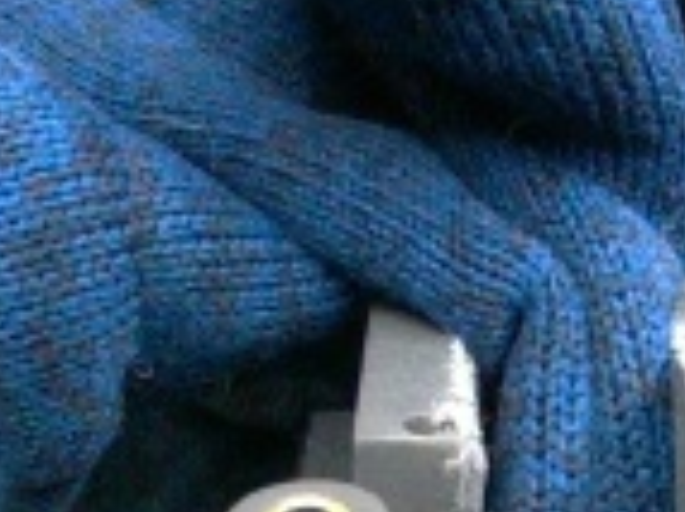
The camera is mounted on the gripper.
**Question:** What's the camera's distance to the sweater at [232, 198]? No need to be exact.
**Answer:** 9 centimeters

**Question:** Please tell me the depth of the point at [534, 184] as seen from the camera. No need to be exact.
**Answer:** 9 centimeters

**Question:** Report the point-to-point distance between the point at [447, 251] and the sweater at [232, 198]. No need to be exact.
**Answer:** 2 centimeters

**Question:** quick check: the point at [438, 399] or the point at [361, 74] closer to cam?
**Answer:** the point at [438, 399]

